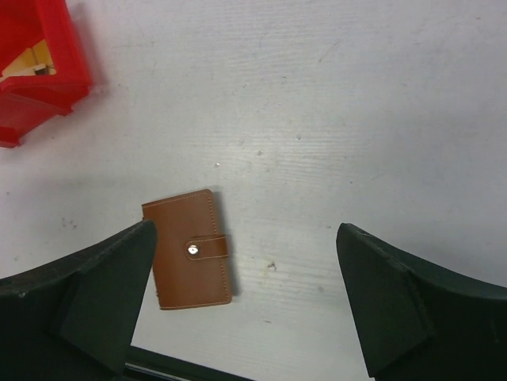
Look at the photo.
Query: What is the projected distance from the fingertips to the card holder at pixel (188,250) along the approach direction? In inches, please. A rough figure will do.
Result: 2
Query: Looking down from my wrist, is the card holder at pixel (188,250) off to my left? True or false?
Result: true
